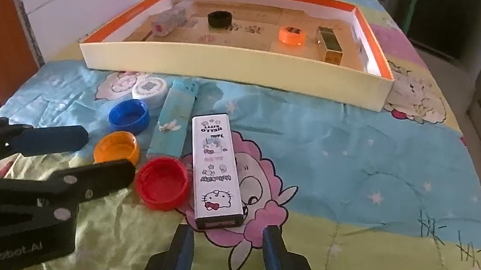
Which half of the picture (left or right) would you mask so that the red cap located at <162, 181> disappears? left
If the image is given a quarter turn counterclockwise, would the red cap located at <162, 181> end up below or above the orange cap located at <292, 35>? below
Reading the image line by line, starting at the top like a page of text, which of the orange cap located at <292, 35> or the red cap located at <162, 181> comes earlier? the orange cap
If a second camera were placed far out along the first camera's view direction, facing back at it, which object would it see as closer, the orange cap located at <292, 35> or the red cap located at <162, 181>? the orange cap
